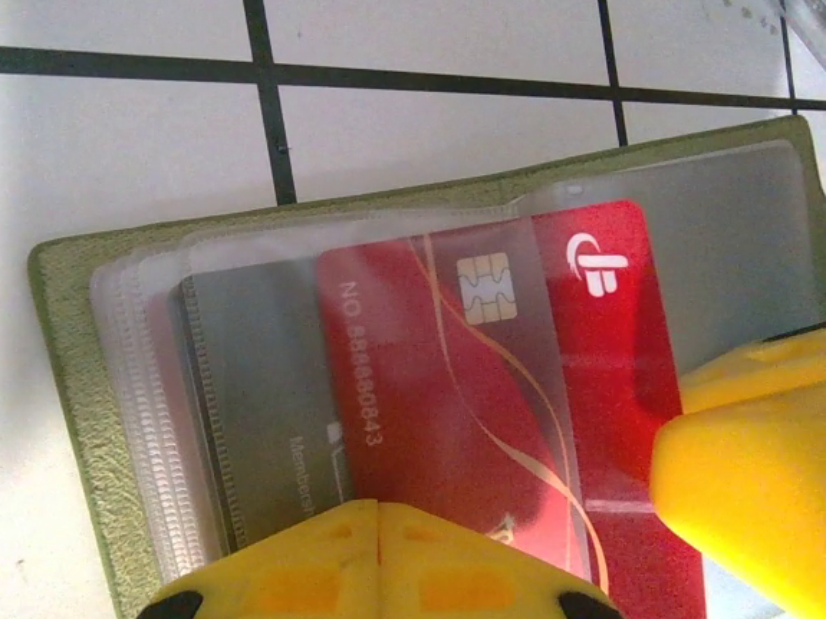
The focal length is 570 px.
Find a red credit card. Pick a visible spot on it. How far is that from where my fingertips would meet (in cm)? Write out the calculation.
Where the fingertips would meet: at (372, 531), depth ≈ 9.4 cm
Red credit card: at (502, 356), depth ≈ 9.2 cm
Forward = object depth - fingertip depth = 9.2 - 9.4 = -0.2 cm
Right of the fingertips ≈ 2.1 cm
Down from the fingertips ≈ -2.9 cm
Distance = √(forward² + right² + down²) = √((-0.2)² + 2.1² + (-2.9)²) = 3.6 cm
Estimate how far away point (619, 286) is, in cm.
9.1
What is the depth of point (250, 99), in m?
0.100
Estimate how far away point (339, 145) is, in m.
0.109
